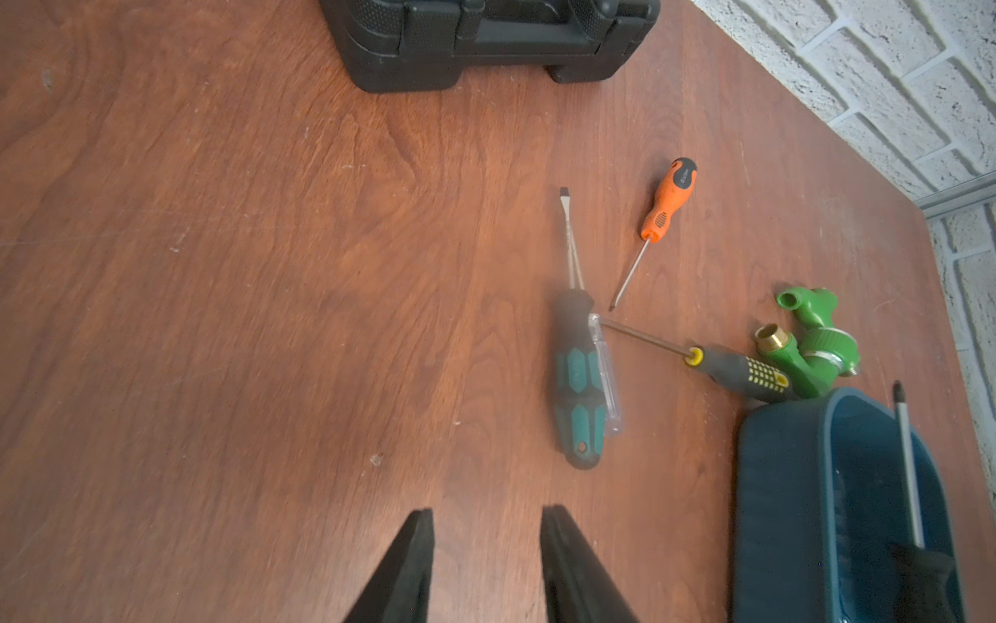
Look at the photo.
<question>Suppose the image is mirrored top-to-bottom; is the green plastic tap fitting located at (x=825, y=357) then positioned lower in it than the small orange-handled screwdriver located at (x=676, y=187)?</question>
<answer>No.</answer>
<question>After flipping this image so top swaps with bottom, is the green plastic tap fitting located at (x=825, y=357) on the left or right?</question>
<answer>Right.</answer>
<question>Would the green plastic tap fitting located at (x=825, y=357) get closer to the centre if the camera's view shifted right?</question>
<answer>Yes.</answer>
<question>Ranking the objects by how close they appear to the image's bottom edge, closest first, does the small orange-handled screwdriver located at (x=676, y=187) rank above the green plastic tap fitting located at (x=825, y=357)?</question>
<answer>No.</answer>
